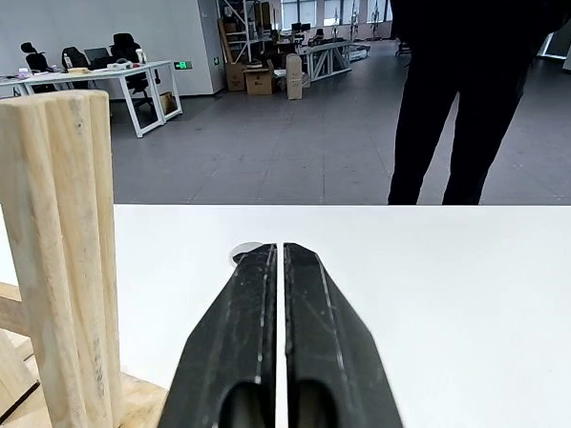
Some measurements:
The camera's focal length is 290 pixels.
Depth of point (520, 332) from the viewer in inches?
Around 10.7 inches.
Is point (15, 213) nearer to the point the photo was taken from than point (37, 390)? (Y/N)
Y.
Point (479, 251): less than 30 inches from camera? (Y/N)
Y.
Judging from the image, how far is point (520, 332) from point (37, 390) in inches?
Around 16.8 inches.
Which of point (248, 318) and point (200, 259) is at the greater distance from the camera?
Point (200, 259).
